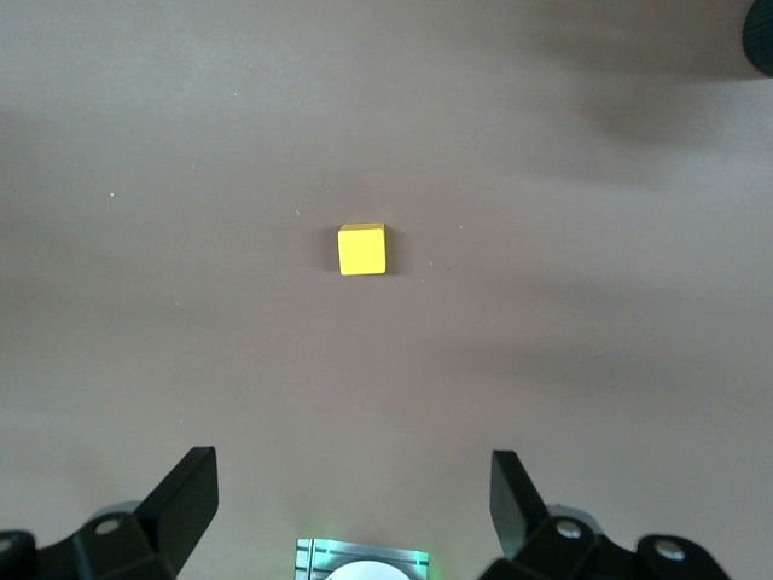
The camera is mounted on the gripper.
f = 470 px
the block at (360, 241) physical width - 4.9 cm
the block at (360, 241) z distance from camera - 51.2 cm
